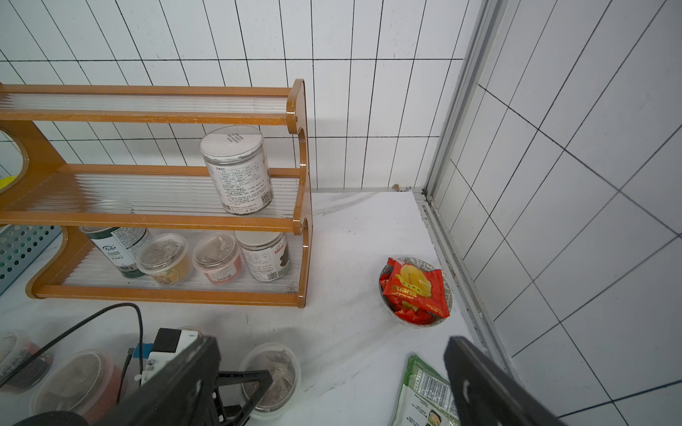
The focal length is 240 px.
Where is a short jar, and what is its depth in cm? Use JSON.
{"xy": [231, 147], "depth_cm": 31.3}
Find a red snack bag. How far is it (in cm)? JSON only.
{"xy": [415, 286], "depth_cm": 38.6}
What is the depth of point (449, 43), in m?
0.467
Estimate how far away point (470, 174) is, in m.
0.525
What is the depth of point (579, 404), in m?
0.309
